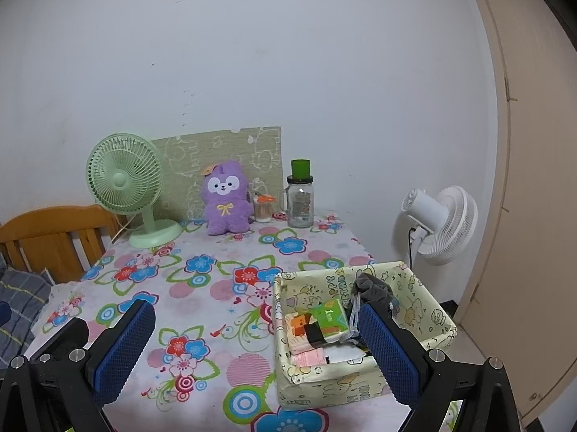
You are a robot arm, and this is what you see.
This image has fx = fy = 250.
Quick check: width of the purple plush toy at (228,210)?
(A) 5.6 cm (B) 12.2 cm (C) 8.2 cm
(B)

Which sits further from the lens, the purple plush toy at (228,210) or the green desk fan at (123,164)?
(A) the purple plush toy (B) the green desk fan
(A)

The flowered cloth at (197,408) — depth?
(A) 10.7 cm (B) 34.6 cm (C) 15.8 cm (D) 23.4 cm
(D)

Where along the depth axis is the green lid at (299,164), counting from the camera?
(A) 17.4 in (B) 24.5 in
(B)

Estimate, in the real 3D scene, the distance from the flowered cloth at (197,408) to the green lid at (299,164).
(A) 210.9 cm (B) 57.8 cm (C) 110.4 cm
(B)

